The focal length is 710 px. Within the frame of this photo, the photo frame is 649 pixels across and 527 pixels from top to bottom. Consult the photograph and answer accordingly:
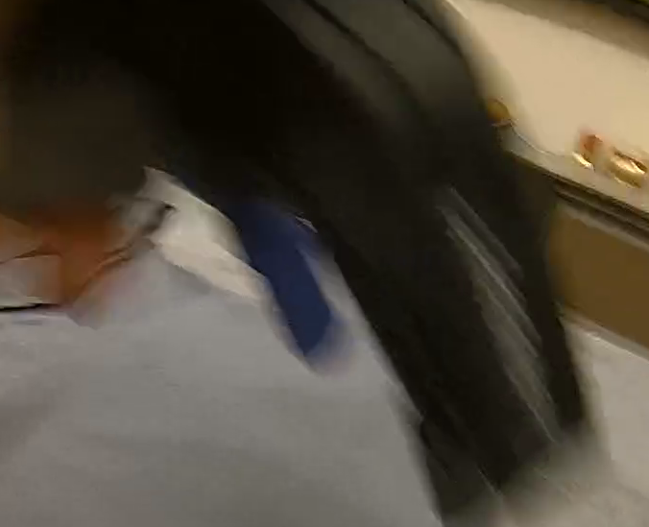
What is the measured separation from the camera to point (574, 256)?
1481 millimetres

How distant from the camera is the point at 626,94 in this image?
167.0cm

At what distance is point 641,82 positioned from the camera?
1.644 m

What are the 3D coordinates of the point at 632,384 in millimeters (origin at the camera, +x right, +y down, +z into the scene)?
(223, 78, 484)

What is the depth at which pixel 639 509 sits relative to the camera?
1.116 feet

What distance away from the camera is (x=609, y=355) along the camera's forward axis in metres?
0.521

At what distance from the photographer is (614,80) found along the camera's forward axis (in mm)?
1671

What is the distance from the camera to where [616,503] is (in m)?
0.340

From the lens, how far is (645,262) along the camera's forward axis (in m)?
1.418

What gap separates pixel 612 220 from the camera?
1.459 m
